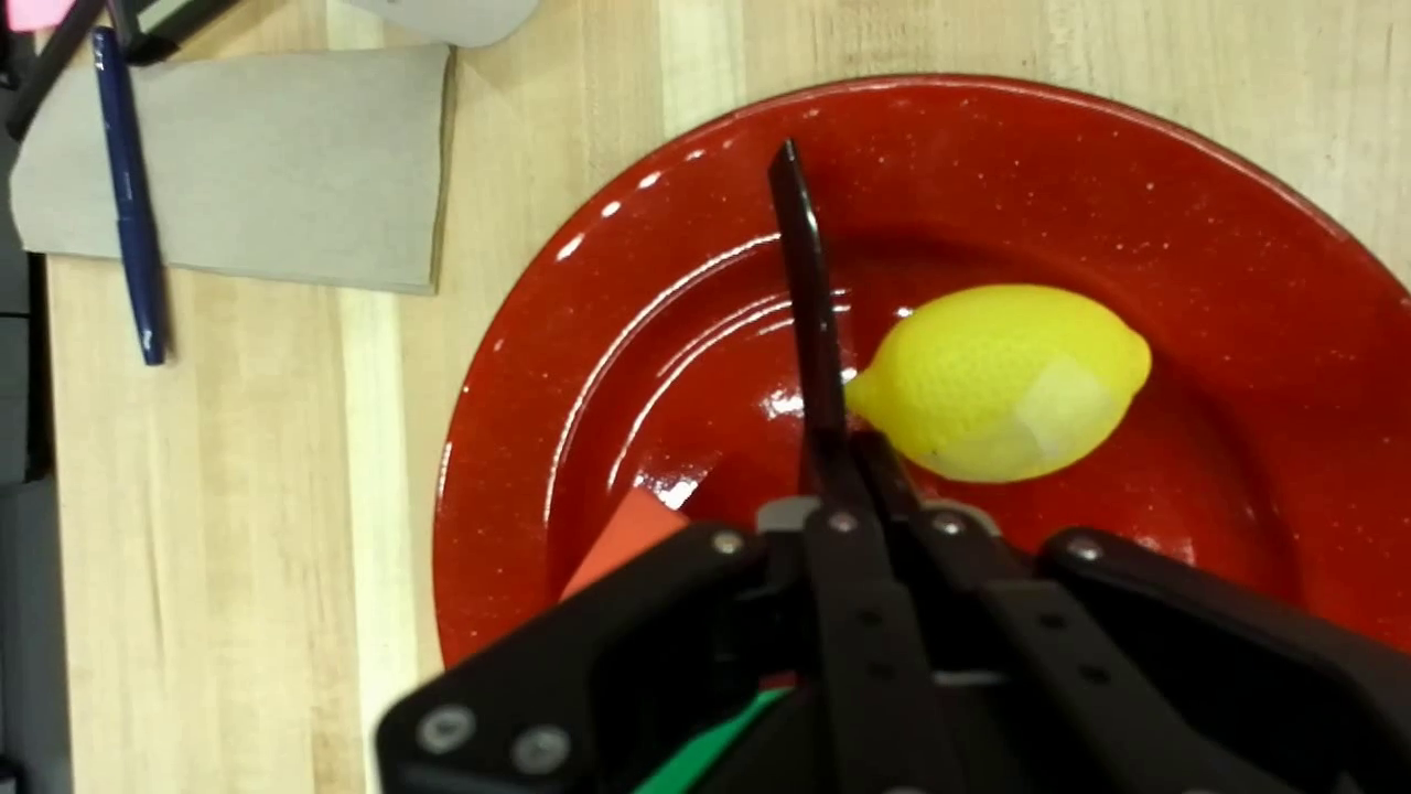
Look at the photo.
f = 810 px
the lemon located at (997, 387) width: 4.7 centimeters
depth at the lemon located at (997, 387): 16.6 centimeters
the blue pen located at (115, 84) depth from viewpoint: 33.0 centimeters
